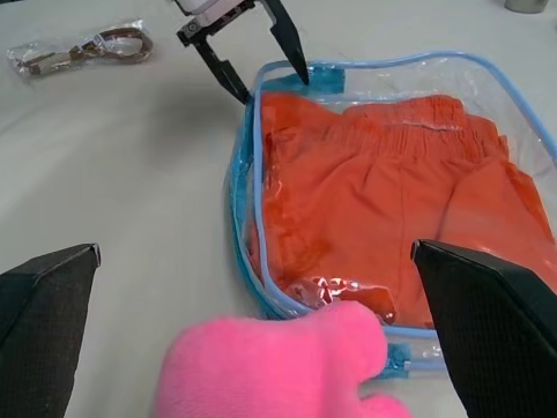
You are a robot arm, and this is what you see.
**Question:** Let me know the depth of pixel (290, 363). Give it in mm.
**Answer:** Its depth is about 155 mm.

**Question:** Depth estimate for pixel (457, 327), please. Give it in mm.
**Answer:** The depth is 87 mm.

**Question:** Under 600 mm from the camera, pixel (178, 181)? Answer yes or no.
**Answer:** Yes

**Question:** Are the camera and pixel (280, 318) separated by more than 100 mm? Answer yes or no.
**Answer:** Yes

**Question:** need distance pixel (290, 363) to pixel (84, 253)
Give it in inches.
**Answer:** Straight line: 3.4 in.

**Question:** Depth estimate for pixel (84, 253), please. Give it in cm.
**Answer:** I'd estimate 9.3 cm.

